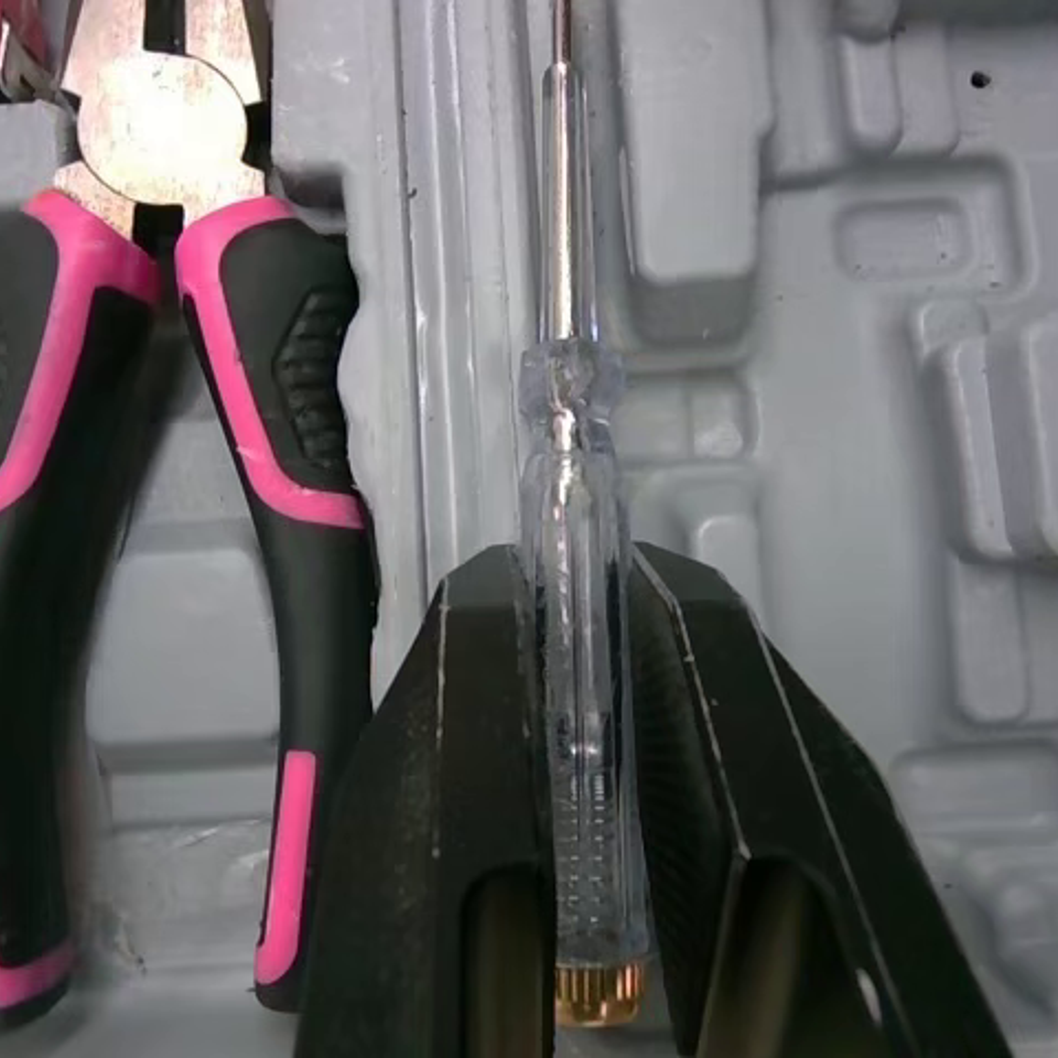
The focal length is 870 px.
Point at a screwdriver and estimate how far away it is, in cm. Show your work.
Position in the image: (571, 373)
Endpoints: (521, 516), (625, 511)
Span in the image = √((625 - 521)² + (516 - 511)²) = 104 px
Real span ≈ 1.2 cm
Depth = focal length · real span / span in the image = 870 · 1.2 / 104 = 10.0 cm
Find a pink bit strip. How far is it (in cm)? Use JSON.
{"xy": [210, 236], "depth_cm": 11.2}
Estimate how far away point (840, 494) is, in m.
0.119
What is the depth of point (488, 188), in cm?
11.3
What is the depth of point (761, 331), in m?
0.121
